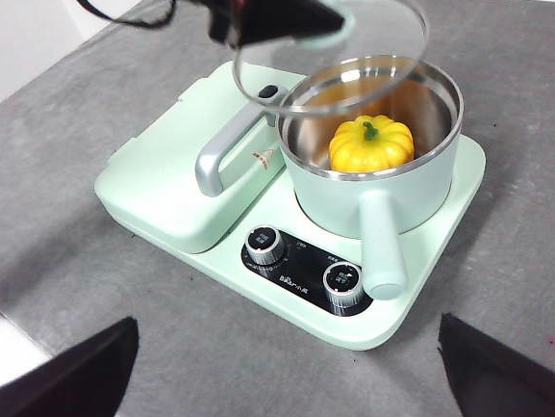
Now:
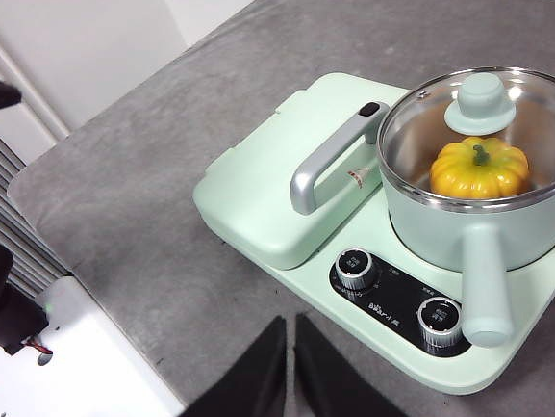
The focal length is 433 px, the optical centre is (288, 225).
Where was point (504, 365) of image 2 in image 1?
[403, 315]
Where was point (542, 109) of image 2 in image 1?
[419, 86]
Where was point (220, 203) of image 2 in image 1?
[125, 193]
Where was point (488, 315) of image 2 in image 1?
[383, 269]
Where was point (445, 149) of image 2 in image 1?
[340, 128]
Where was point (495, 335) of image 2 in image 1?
[392, 287]
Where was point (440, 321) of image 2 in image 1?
[343, 283]
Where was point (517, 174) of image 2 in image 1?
[402, 146]
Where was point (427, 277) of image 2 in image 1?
[331, 247]
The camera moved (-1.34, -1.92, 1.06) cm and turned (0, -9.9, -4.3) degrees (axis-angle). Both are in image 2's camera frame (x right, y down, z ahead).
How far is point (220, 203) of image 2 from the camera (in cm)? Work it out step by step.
Match in image 1: (125, 193)
Lens distortion: small
With the camera's turn undone = (125, 193) rotated by (0, 9.9, 4.3) degrees = (209, 186)
Disparity in y = 186 - 203 = -17 px
Pixels from centre = 186 - 225 = -39 px
Depth = (focal length * move down - pixels from centre * move ahead) / disparity = (433 * (-1.92) - (-39) * 1.06) / (-17) = (-831.36 - (-41.34)) / (-17) = -790.02 / (-17) = 46.5 cm
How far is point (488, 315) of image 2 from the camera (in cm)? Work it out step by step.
Match in image 1: (383, 269)
Lens distortion: small
With the camera's turn undone = (383, 269) rotated by (0, 9.9, 4.3) degrees = (461, 282)
Disparity in y = 282 - 315 = -33 px
Pixels from centre = 282 - 225 = 57 px
Depth = (focal length * move down - pixels from centre * move ahead) / disparity = (433 * (-1.92) - 57 * 1.06) / (-33) = (-831.36 - 60.42) / (-33) = -891.78 / (-33) = 27.0 cm
